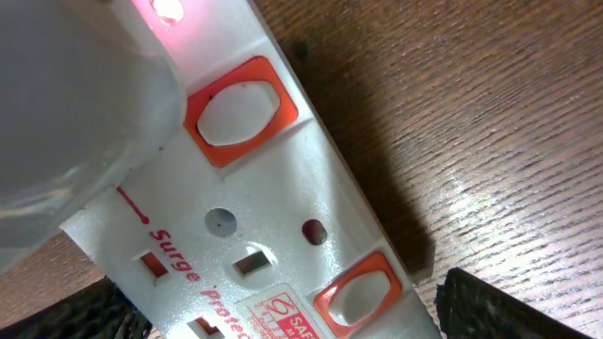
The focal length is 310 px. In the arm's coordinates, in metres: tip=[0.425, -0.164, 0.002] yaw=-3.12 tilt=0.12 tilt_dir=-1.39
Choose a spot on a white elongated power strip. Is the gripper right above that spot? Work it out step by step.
White elongated power strip: pixel (191, 234)
Going straight down, the gripper lands at: (298, 280)
Error right in the picture ≈ -0.023 m
Error up in the picture ≈ 0.027 m
Picture right, in the arm's axes = (cos(yaw), sin(yaw)) = (cos(-3.12), sin(-3.12)) = (-1.000, -0.022)
Picture up, in the arm's axes = (-sin(yaw), cos(yaw)) = (0.022, -1.000)
Move = error right × picture right + error up × picture up = -0.023 × (-1.000, -0.022) + 0.027 × (0.022, -1.000) = (0.024, -0.026) m
Goal = tip + move = (0.425, -0.164) + (0.024, -0.026) = (0.449, -0.190) m
Distance to move = √(0.024² + (-0.026)²) = 0.035 m
Lined up (within 0.02 m)? 0.035 ≥ 0.02, so no
